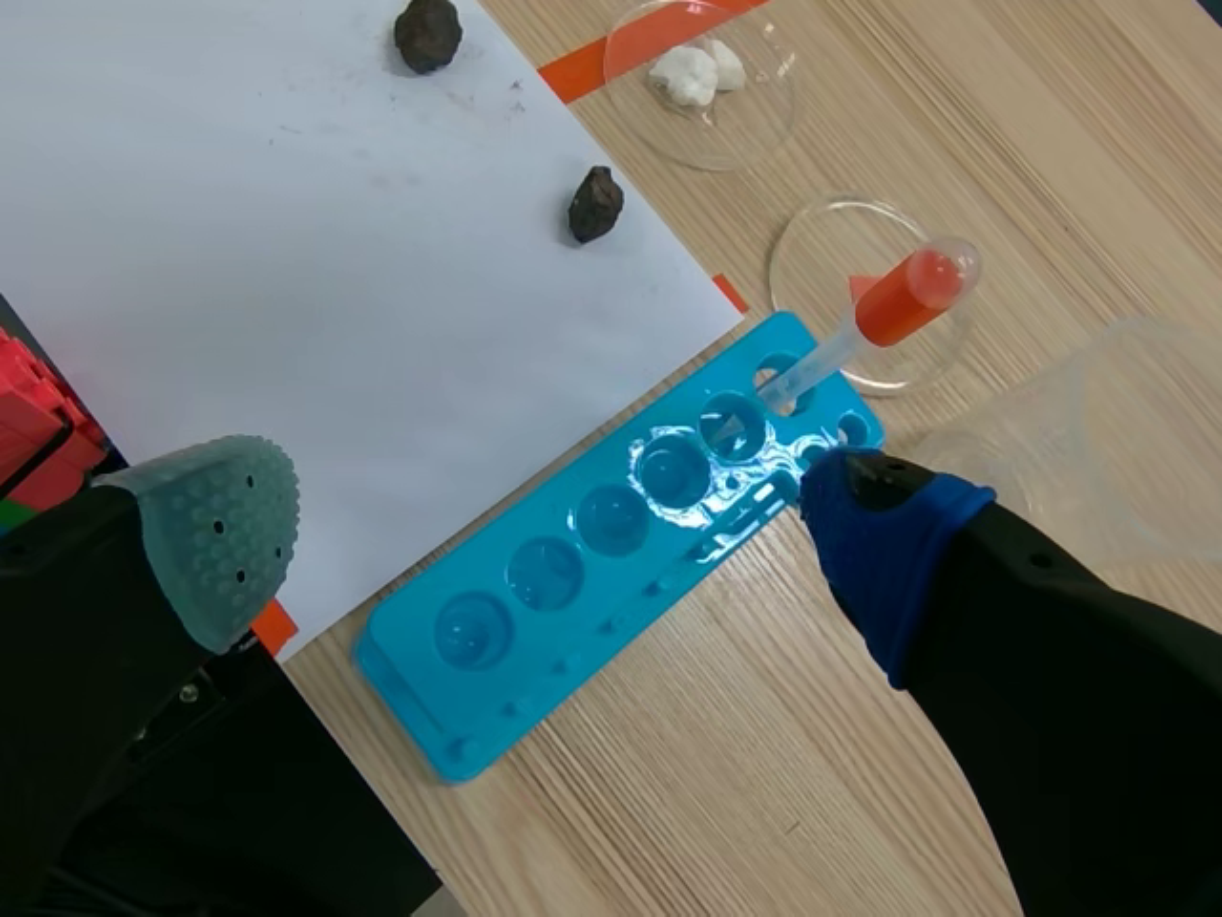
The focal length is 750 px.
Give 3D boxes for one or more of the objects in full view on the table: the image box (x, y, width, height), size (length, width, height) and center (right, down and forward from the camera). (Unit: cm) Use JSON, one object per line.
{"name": "blue plastic test tube rack", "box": [357, 313, 527, 468], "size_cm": [15.6, 5.0, 7.4], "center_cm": [0.0, 2.7, 23.3]}

